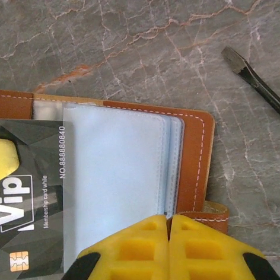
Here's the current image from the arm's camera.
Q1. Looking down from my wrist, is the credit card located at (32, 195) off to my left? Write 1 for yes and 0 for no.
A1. 1

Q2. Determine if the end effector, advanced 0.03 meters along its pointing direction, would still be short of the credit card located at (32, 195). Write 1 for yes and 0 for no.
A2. 0

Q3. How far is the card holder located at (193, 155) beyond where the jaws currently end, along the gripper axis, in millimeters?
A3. Close to 17 millimeters.

